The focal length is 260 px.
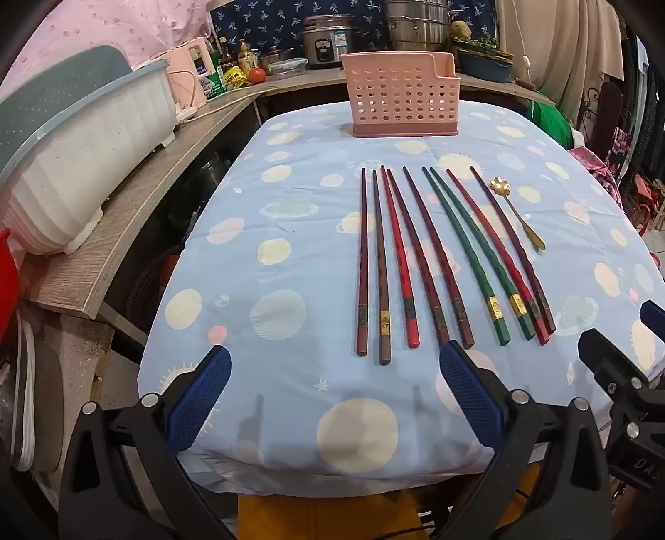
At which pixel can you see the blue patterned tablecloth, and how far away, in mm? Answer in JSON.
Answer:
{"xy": [290, 207], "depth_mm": 289}

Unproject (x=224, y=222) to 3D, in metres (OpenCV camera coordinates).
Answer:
(-0.135, -0.059, 0.294)

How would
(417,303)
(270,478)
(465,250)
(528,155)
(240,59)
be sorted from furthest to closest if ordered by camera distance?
(240,59)
(528,155)
(465,250)
(417,303)
(270,478)

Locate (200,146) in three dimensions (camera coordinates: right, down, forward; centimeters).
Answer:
(-22.4, -20.9, 35.4)

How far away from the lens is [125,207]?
0.254m

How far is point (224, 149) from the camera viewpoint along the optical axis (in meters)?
0.659

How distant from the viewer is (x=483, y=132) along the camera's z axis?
36.1cm

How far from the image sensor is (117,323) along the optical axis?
9.29 inches

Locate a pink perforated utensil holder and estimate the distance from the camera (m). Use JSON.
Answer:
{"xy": [401, 96], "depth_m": 0.318}

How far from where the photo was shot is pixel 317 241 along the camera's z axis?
249 mm

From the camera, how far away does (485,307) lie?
17.7cm

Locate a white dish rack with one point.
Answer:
[79,162]

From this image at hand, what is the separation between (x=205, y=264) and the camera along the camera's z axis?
10.02 inches

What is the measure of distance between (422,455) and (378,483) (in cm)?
3.4

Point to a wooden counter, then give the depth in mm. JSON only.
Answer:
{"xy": [137, 207], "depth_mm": 241}

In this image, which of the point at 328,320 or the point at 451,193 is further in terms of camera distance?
the point at 451,193

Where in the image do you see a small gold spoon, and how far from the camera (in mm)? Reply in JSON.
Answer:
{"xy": [518, 214], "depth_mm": 232}

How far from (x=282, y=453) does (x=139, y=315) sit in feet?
1.794

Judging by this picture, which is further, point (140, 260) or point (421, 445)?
point (140, 260)

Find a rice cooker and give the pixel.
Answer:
(328, 40)

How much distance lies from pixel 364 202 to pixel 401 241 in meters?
0.072

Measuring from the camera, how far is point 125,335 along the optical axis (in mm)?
249

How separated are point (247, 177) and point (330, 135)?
16.7cm
